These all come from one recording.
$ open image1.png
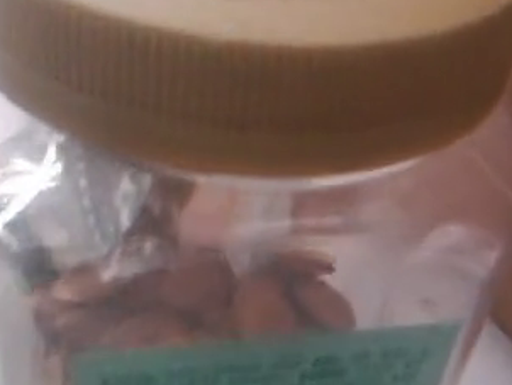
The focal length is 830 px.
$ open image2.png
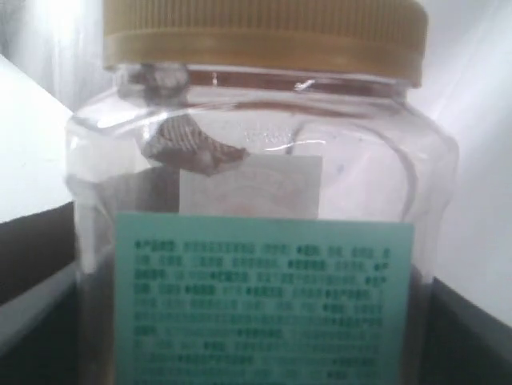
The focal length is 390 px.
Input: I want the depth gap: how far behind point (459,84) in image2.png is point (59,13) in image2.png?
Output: 448 mm
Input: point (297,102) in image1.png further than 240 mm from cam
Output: nope
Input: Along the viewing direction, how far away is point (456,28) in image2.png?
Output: 429 mm
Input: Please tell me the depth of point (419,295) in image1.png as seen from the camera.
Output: 134 mm
